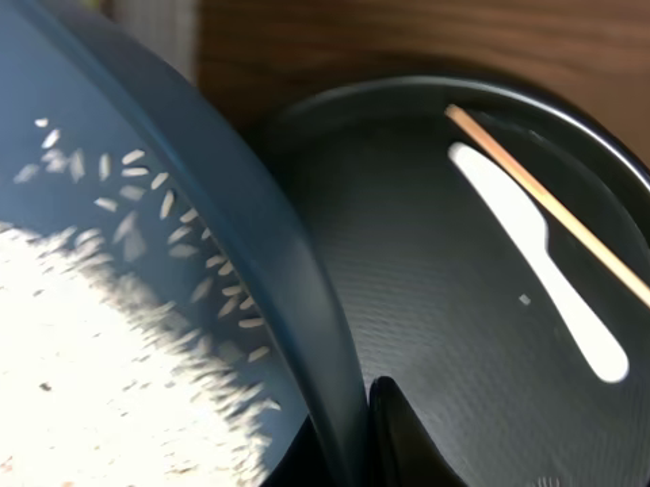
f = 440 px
**Which is closer to the camera if you compare the spot at pixel [175, 378] and the spot at pixel [214, 85]?**
The spot at pixel [175, 378] is closer.

**Calculate the distance from the spot at pixel [214, 85] to the spot at pixel [202, 283]. Round it.**
I get 19 centimetres.

**how much further is the spot at pixel [122, 20] than the spot at pixel [202, 283] from the cam
Round it.**
15 centimetres more distance.

**How long would a straight line from the spot at pixel [146, 282] to the spot at pixel [122, 20] be? Round it.**
Somewhere around 21 centimetres.

**Compute the depth of the spot at pixel [251, 426] in camera coordinates. Round it.**
It's roughly 11 centimetres from the lens.

**From this vantage point, how far off is the spot at pixel [146, 282]? Round it.**
Its depth is about 11 centimetres.

**Checking: how far is the spot at pixel [578, 58] from my camera right now? Round it.**
Close to 26 centimetres.

**From the spot at pixel [578, 58], how far is the spot at pixel [175, 378]? Round it.**
roughly 28 centimetres

